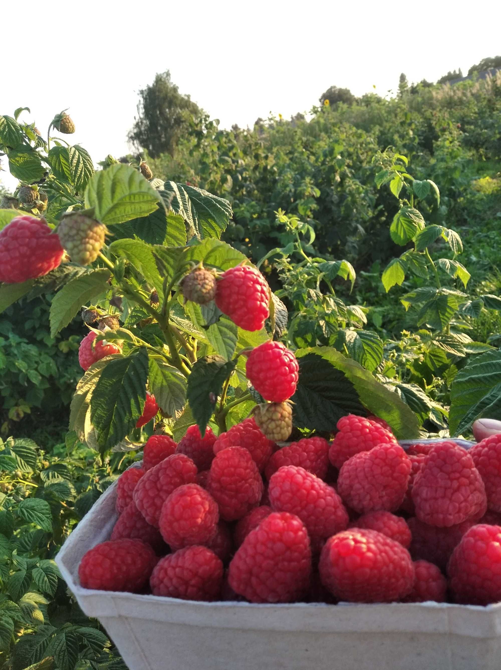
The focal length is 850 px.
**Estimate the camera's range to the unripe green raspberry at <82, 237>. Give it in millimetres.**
264

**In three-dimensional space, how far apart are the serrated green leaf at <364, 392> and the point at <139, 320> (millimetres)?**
112

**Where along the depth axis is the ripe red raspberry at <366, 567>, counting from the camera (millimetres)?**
235

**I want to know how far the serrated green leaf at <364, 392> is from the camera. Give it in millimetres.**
329

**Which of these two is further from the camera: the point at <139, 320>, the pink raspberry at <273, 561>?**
point at <139, 320>

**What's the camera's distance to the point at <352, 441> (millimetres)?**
290

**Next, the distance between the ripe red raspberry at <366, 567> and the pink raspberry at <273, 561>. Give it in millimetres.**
27

